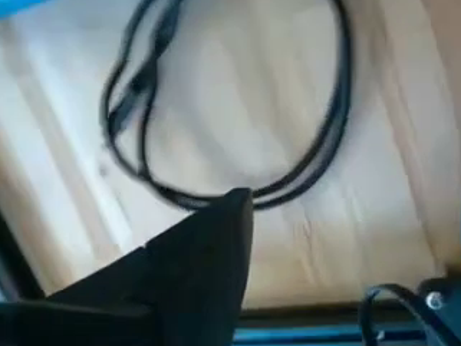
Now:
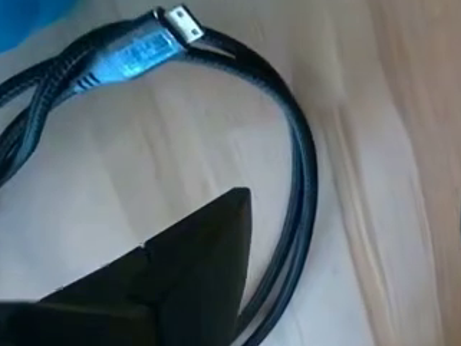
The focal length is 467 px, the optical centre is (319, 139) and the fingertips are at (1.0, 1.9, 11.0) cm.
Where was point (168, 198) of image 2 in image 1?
[260, 61]
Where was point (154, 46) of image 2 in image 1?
out of view
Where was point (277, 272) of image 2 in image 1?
[320, 144]
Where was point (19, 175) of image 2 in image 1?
[170, 49]
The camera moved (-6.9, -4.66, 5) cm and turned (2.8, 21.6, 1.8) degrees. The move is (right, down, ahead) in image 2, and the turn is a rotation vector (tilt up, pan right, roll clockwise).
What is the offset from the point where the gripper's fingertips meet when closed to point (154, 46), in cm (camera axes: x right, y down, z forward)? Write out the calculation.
Same point in image 1: out of view, so can't triangulate
Estimated depth ≈ 13.5 cm
Right of the camera = (x - centre x) · depth / focal length = (154 - 319) · 13.5 / 467 = -4.8 cm
Down from the camera = (y - centre y) · depth / focal length = (46 - 139) · 13.5 / 467 = -2.7 cm
From the fingertips = (right, down, depth) - fingertips = (-4.8, -2.7, 13.5) - (1.0, 1.9, 11.0) = (-5.8, -4.6, 2.5) cm
Is that point where the fingertips would close? no
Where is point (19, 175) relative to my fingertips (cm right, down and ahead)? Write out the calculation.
Same point in image 1: (170, 49)
Lens distortion: small
With the camera's turn undone = (170, 49) rotated by (-2.8, -21.6, -1.8) degrees = (-64, 64)
Parallax in y = 64 - 175 = -111 px
Pixels from centre = 64 - 139 = -75 px
Depth = (focal length · move down - pixels from centre · move ahead) / parallax = (467 · (-4.66) - (-75) · 5) / (-111) = (-2176.22 - (-375)) / (-111) = -1801.22 / (-111) = 16.2 cm
Right of the camera = (x - centre x) · depth / focal length = (19 - 319) · 16.2 / 467 = -10.4 cm
Down from the camera = (y - centre y) · depth / focal length = (175 - 139) · 16.2 / 467 = 1.2 cm
From the fingertips = (right, down, depth) - fingertips = (-10.4, 1.2, 16.2) - (1.0, 1.9, 11.0) = (-11.4, -0.7, 5.2) cm
Is that point where the fingertips would close? no
